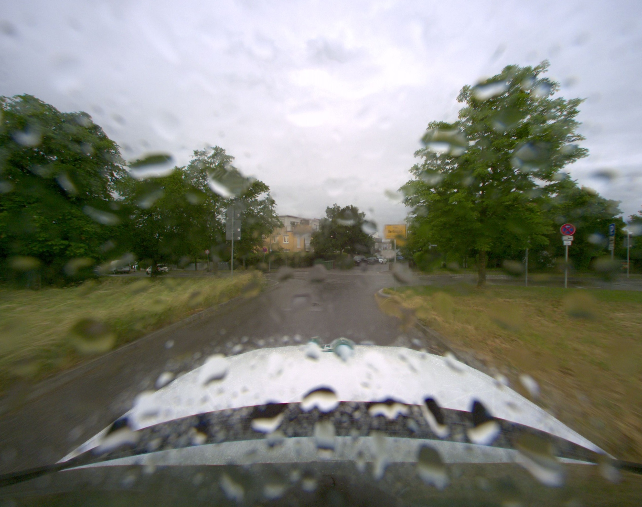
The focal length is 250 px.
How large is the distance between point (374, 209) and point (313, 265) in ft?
83.4

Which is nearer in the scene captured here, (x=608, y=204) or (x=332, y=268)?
(x=608, y=204)

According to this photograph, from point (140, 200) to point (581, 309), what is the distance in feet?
87.3

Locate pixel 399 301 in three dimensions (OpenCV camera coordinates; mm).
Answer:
(2227, 1346, 7015)

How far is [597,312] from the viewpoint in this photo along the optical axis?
5.94m

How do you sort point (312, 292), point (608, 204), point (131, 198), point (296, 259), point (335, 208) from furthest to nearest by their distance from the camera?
point (335, 208), point (296, 259), point (131, 198), point (608, 204), point (312, 292)

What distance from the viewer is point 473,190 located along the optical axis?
11.0 m

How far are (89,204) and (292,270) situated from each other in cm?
1786

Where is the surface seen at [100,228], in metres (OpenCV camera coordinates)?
(-13.46, -1.51, 15.50)

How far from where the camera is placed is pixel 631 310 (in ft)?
20.2

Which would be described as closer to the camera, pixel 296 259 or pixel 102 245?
pixel 102 245

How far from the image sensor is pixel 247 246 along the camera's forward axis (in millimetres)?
18351

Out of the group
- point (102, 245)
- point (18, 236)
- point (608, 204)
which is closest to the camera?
point (18, 236)

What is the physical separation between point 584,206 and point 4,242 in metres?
34.0

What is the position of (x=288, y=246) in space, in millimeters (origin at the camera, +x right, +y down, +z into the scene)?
(-5392, -1237, 41651)

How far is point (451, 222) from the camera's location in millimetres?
12789

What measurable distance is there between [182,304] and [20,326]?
2605 millimetres

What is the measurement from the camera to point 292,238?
1618 inches

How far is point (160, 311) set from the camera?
16.6ft

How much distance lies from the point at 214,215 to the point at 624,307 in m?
19.6

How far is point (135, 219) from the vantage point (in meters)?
20.3

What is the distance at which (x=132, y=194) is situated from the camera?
2071 cm

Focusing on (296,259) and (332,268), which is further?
(296,259)
